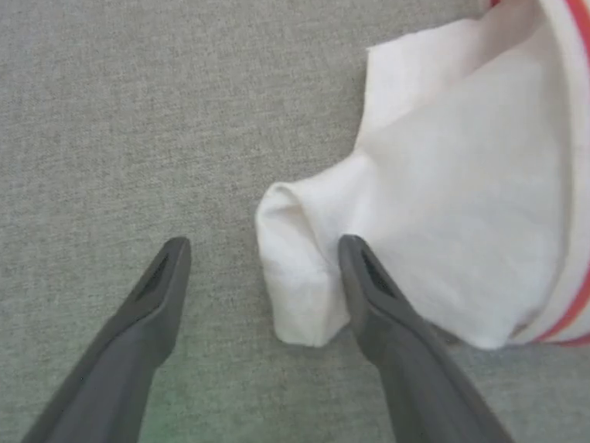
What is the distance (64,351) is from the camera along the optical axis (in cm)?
9.8

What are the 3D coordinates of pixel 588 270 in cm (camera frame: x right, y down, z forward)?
(6.2, 1.0, 8.5)

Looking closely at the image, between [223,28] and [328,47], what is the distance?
43 mm

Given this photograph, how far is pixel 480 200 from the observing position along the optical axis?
96mm

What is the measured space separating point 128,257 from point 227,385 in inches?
1.86

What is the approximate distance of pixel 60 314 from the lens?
0.10 m

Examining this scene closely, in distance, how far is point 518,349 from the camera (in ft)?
0.34

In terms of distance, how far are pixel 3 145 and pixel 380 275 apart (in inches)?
5.34

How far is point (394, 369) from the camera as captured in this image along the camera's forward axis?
73 mm

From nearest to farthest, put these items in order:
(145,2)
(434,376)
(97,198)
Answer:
(434,376) → (97,198) → (145,2)

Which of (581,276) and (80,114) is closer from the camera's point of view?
(581,276)

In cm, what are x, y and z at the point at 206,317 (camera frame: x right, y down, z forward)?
(-2.5, 2.7, 10.3)

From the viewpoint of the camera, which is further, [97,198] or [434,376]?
[97,198]

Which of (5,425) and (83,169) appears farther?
(83,169)

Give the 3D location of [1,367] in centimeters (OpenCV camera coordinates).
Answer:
(-8.3, 4.2, 9.6)

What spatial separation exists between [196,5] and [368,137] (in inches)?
3.82

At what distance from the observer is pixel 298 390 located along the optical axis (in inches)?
3.84

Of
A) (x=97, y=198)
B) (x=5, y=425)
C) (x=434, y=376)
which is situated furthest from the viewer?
(x=97, y=198)

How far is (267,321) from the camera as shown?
0.10 m

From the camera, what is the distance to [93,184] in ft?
0.39

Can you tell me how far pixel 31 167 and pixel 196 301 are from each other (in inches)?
3.06

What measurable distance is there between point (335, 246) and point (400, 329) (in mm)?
35

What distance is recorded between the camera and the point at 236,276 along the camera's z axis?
0.11 metres
